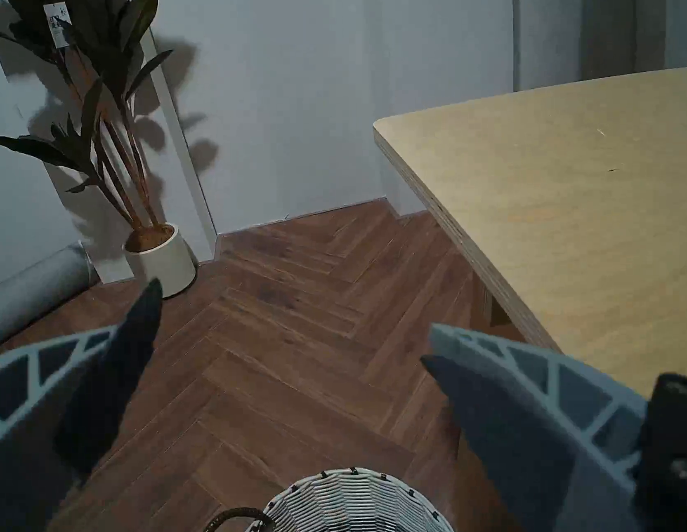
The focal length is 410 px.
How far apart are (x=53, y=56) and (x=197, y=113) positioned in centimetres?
57.5

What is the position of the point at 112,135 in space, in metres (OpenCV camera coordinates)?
(-0.750, -0.415, 1.173)

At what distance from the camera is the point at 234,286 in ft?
4.703

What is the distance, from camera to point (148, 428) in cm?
99.4

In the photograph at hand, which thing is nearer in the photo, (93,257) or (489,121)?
(489,121)

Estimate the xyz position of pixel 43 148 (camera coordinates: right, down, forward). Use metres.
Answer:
(-0.889, -0.336, 1.021)

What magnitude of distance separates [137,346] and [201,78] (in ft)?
5.141

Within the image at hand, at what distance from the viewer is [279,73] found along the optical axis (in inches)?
57.04

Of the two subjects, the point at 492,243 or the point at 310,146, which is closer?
the point at 492,243

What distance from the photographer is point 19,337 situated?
134.9cm

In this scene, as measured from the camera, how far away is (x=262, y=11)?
51.61 inches

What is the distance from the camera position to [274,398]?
41.00 inches

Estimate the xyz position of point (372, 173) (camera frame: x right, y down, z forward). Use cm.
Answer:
(13.7, -39.8, 176.6)

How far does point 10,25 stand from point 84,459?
1485 mm

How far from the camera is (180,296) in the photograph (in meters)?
1.437

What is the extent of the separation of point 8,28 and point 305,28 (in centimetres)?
103.9

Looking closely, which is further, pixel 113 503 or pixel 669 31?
pixel 669 31

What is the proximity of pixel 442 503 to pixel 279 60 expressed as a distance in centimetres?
145.3

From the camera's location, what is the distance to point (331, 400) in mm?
1021

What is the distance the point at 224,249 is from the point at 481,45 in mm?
1273

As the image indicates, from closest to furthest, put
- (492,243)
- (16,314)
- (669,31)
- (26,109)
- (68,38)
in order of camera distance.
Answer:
(492,243) → (68,38) → (26,109) → (16,314) → (669,31)

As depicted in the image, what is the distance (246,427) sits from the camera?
38.68 inches

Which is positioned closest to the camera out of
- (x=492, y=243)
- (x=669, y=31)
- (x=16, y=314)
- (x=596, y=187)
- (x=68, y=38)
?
(x=492, y=243)
